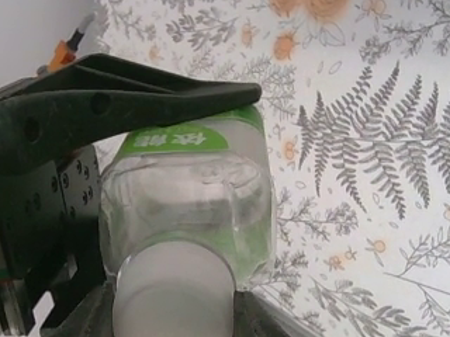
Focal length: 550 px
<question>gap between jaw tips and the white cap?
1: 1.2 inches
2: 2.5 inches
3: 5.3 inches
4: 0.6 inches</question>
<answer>4</answer>
